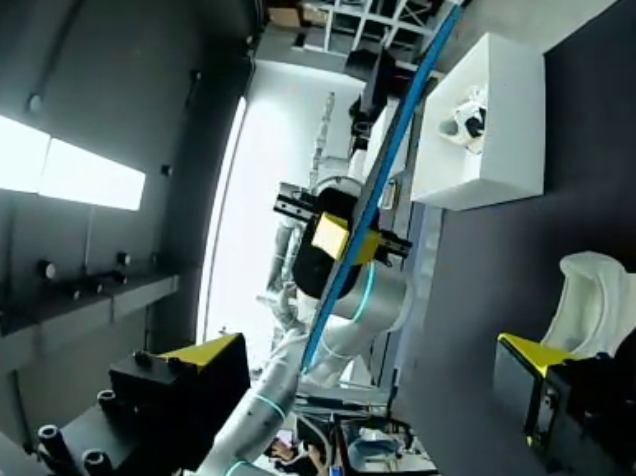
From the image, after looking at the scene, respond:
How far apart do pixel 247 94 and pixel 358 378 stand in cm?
423.3

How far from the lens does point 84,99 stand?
2442mm

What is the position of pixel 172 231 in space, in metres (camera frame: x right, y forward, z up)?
(-2.186, 4.852, 0.069)

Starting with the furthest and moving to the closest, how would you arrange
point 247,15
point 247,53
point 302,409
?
point 247,53, point 247,15, point 302,409

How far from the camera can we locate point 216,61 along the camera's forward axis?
474.6 cm

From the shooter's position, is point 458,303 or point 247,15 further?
point 247,15

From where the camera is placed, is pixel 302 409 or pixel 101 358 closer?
pixel 302 409

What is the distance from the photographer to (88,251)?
302.3 cm

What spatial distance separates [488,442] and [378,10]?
4480 mm

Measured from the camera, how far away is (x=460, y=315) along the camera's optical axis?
0.778m

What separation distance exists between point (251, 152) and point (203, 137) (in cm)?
78.0

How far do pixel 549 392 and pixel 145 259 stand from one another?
513.8 centimetres

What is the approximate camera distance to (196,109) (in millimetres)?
4773

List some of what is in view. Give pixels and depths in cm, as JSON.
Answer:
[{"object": "insole", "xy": [589, 307], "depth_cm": 32.6}]

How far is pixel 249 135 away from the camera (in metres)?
4.898

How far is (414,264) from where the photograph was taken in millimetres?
1261

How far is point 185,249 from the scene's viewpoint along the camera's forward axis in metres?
4.876

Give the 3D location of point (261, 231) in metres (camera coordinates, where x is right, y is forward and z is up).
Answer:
(-0.812, 4.894, 0.088)
